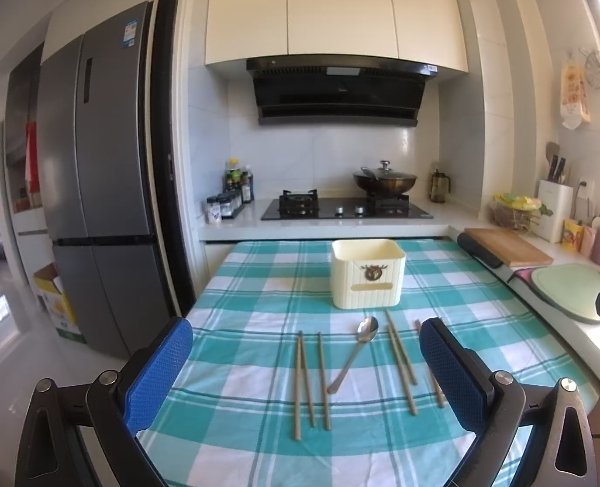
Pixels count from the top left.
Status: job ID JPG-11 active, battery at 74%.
How far does the camera sit from the teal checked tablecloth at (254, 286), in mm? Roughly is fine. Return JSON. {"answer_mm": 721}
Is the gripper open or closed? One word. Open
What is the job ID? JPG-11
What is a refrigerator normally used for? It is used to keep food and drinks cold.
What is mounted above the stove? It is a black range hood.
